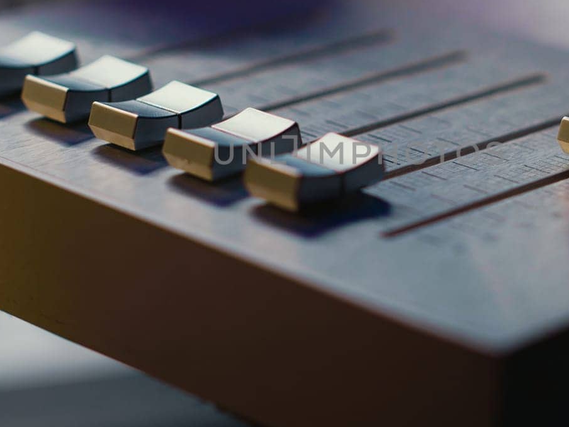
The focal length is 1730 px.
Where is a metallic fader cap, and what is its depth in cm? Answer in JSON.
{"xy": [315, 172], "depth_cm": 26.2}
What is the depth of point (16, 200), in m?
0.284
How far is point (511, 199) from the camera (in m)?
0.272
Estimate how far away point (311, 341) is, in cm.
24.3
